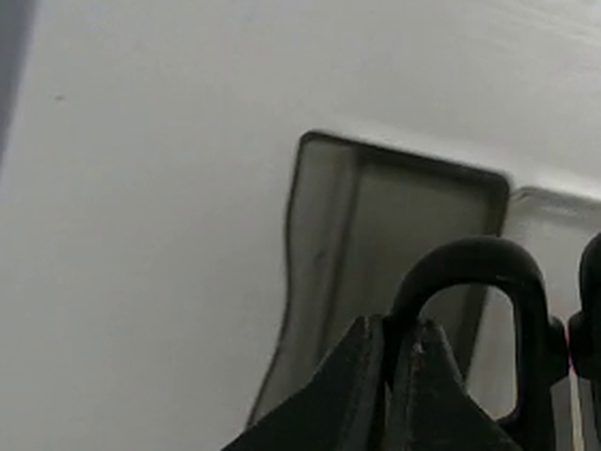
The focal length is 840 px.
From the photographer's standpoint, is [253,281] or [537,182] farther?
[253,281]

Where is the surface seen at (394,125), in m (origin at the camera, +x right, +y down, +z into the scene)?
(0.042, -0.044, 0.369)

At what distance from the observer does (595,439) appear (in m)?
0.15

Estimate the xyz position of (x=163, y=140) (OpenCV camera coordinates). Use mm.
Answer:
(-62, -39, 403)

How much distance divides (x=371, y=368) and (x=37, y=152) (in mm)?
340

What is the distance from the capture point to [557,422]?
0.15 m

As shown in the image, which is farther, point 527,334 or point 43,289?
point 43,289

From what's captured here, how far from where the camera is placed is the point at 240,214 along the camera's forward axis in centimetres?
39.5

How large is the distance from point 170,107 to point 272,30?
0.06 m

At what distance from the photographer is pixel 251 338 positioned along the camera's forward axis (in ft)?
1.31

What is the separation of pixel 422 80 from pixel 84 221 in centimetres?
17.5

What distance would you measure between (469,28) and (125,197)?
17.8cm

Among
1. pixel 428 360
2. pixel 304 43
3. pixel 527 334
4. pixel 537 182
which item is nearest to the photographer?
pixel 428 360

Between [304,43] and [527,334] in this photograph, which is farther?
[304,43]

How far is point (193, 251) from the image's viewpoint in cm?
40.4

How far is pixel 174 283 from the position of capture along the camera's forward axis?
408 millimetres

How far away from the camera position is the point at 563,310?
0.35 meters

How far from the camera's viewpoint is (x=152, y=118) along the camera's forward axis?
15.89 inches

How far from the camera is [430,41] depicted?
0.36m

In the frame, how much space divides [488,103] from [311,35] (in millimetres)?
84

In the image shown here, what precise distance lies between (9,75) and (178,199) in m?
0.10

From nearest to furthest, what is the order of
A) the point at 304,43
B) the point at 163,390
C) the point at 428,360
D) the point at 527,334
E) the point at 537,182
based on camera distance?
the point at 428,360, the point at 527,334, the point at 537,182, the point at 304,43, the point at 163,390

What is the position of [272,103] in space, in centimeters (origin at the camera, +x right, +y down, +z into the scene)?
(-1.1, -5.5, 38.5)
